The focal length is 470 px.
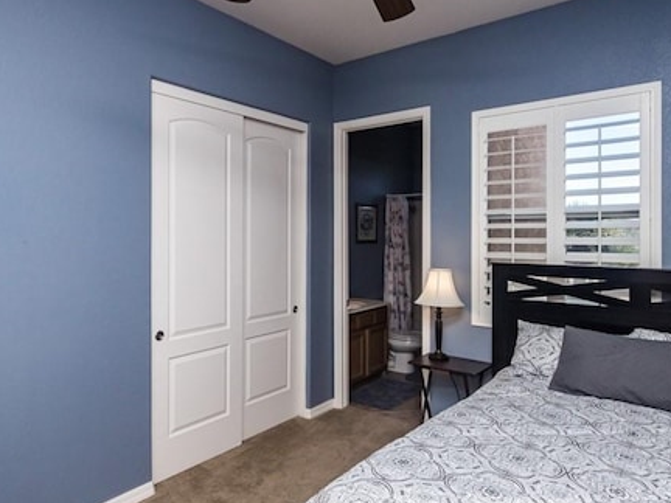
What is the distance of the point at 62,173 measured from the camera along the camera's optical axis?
82.0 inches

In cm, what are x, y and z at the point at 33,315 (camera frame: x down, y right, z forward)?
(29, -135, 198)

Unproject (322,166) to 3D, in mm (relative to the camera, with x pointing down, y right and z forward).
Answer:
(-681, -118, 3756)

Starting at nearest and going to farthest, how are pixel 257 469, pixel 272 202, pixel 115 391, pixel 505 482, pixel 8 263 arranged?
pixel 505 482, pixel 8 263, pixel 115 391, pixel 257 469, pixel 272 202

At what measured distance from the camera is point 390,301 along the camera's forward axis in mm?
5025

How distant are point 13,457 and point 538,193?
311cm

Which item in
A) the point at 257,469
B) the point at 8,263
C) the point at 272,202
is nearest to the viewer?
the point at 8,263

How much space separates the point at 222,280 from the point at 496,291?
5.69 ft

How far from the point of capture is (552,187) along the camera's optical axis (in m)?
2.97

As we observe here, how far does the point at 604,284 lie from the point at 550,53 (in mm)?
1428

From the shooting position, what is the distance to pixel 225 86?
2.90 metres

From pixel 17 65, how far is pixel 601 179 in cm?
306

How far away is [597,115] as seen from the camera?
2.84m

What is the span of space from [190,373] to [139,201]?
1.08 meters

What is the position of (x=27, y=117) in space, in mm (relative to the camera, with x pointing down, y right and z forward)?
(-594, -1364, 1945)

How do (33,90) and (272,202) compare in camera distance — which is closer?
(33,90)

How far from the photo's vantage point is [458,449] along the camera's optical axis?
1.71 meters

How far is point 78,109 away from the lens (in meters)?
2.14

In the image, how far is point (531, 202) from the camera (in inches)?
119

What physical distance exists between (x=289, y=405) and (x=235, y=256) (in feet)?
4.29

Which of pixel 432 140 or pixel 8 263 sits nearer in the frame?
pixel 8 263

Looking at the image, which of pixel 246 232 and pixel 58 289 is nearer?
pixel 58 289

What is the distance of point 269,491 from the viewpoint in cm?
257
